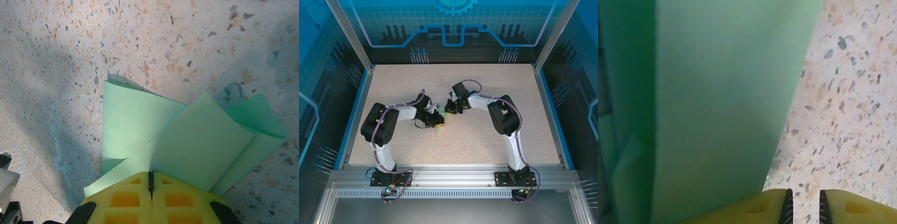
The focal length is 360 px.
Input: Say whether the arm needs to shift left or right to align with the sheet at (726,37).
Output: Pretty sure it's left.
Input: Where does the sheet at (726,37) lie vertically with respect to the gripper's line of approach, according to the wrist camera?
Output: The sheet at (726,37) is 4.8cm up.
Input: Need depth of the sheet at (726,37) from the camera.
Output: About 6.8cm.
